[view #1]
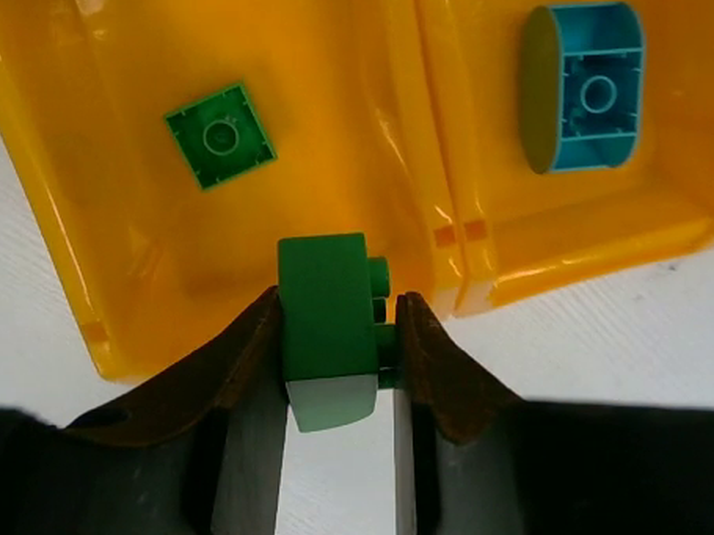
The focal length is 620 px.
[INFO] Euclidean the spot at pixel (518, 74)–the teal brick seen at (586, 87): 4.1 cm
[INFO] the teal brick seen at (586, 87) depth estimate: 21.3 cm
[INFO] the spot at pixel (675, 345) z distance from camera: 31.4 cm
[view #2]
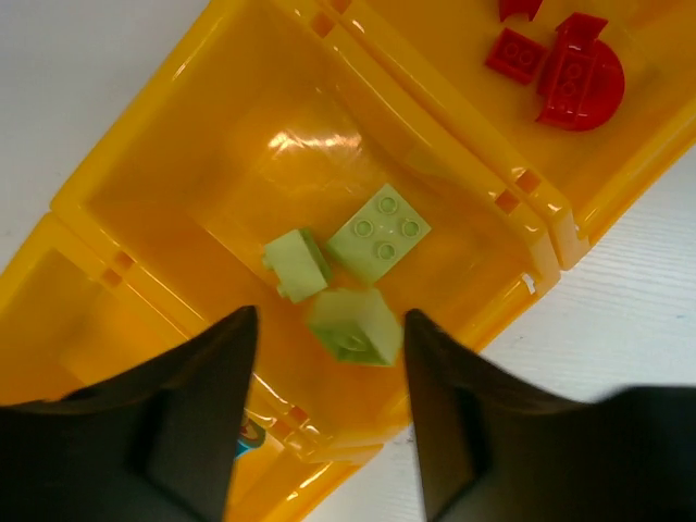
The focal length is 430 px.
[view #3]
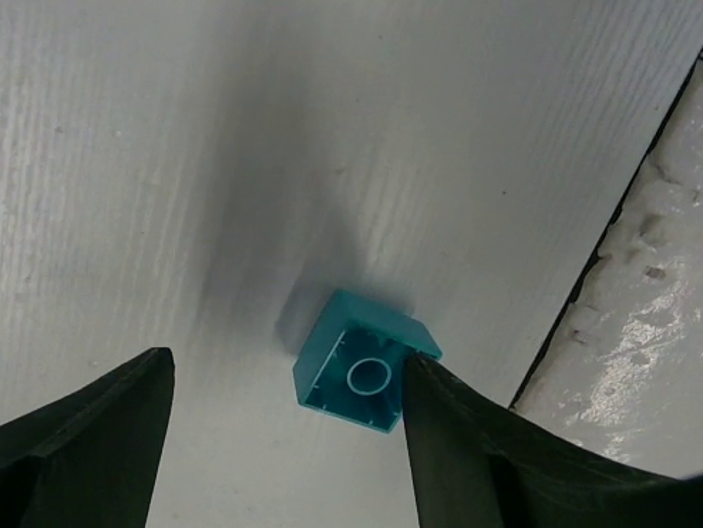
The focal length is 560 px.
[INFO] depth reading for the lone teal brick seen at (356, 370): 16.1 cm
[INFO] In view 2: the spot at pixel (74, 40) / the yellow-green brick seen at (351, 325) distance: 21.2 cm
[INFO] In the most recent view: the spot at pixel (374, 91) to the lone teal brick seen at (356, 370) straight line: 7.8 cm
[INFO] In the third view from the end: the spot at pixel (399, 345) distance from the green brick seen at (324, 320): 1.9 cm
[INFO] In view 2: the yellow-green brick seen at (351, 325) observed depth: 18.1 cm
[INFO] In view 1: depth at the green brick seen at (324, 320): 12.8 cm
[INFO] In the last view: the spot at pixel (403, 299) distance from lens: 17.9 cm
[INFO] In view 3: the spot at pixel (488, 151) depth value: 16.5 cm
